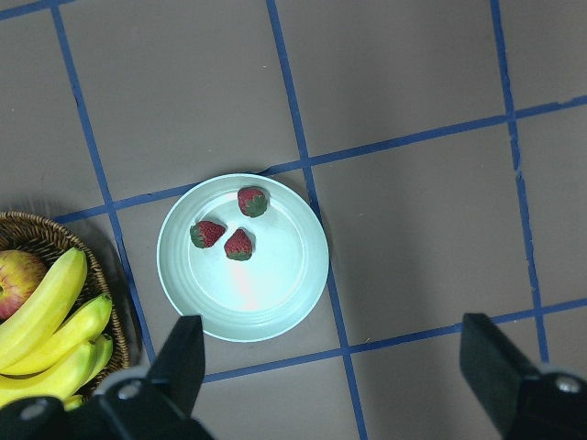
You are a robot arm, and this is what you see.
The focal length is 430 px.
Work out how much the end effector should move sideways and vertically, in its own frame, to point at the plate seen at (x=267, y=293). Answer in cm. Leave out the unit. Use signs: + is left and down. 6, 12
